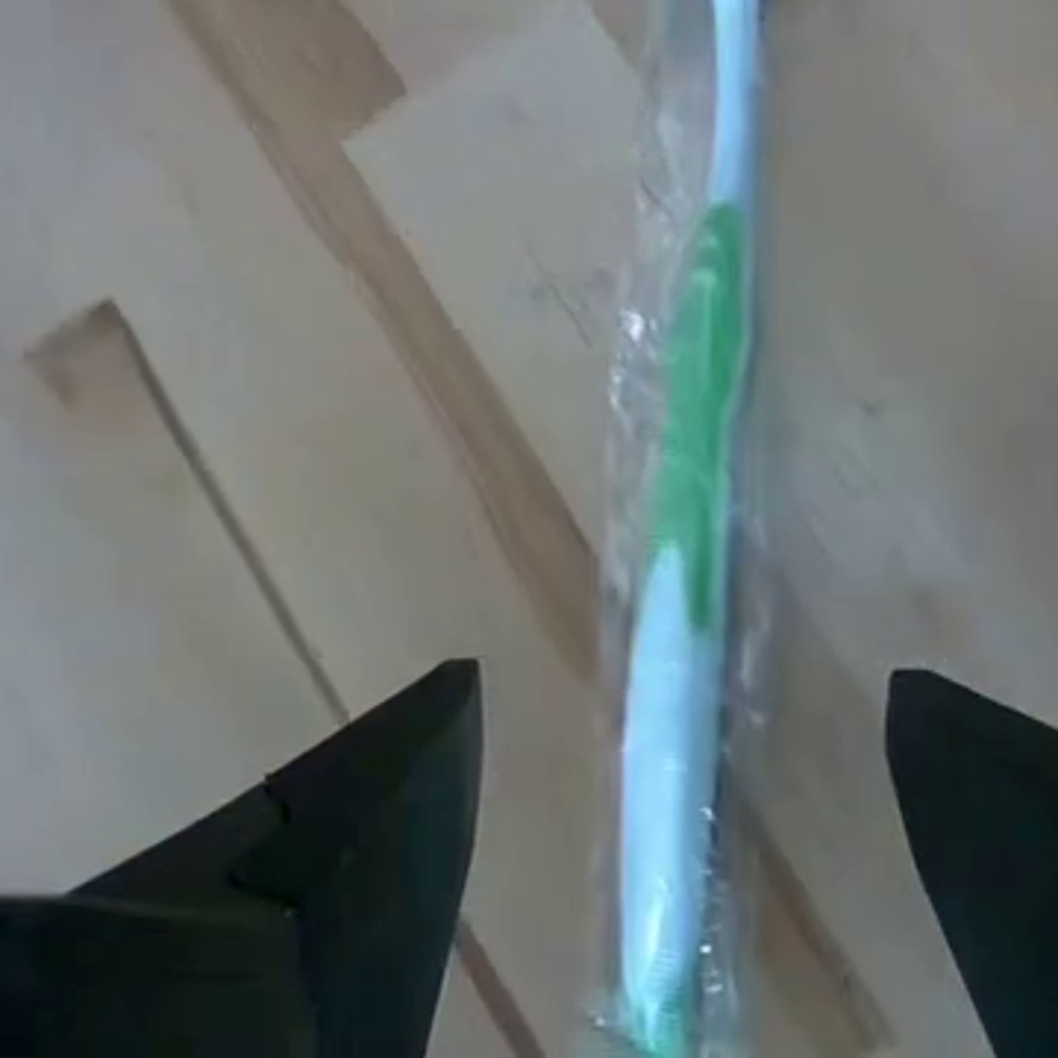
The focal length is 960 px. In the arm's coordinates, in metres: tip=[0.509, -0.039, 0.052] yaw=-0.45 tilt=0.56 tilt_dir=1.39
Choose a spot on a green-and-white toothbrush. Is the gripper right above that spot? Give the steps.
Green-and-white toothbrush: pixel (677, 589)
Where the gripper would land: (703, 706)
Offset right in the image ≈ -0.002 m
Offset up in the image ≈ 0.017 m
Image right, in the arm's axes = (cos(yaw), sin(yaw)) = (cos(-0.45), sin(-0.45)) = (0.900, -0.435)
Image up, in the arm's axes = (-sin(yaw), cos(yaw)) = (0.435, 0.900)
Move = offset right * image right + offset up * image up = -0.002 * (0.900, -0.435) + 0.017 * (0.435, 0.900) = (0.006, 0.016) m
Target = tip + move = (0.509, -0.039) + (0.006, 0.016) = (0.515, -0.023) m
Length of the move = sqrt(0.006^2 + 0.016^2) = 0.017 m
Lined up (within 0.02 m)? 0.017 < 0.02, so yes
